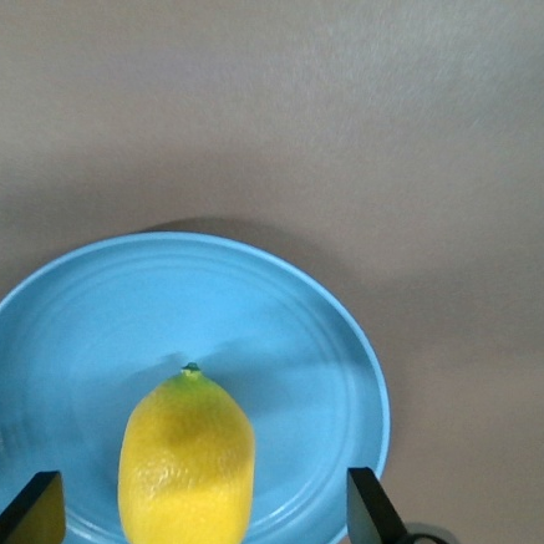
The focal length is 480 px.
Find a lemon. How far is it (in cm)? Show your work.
Pixel: (187, 461)
Edge pixels: (119, 463), (253, 470)
Apparent span = sqrt((253 - 119)^2 + (470 - 463)^2) = 134 px
Actual span: about 5.5 cm
Distance from the camera = focal length * actual span / apparent span = 480 * 5.5 / 134 = 19.7 cm
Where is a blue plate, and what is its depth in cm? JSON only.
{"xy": [108, 320], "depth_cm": 22.1}
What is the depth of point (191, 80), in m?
0.199
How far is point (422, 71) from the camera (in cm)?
19.9
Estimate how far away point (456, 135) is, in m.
0.207
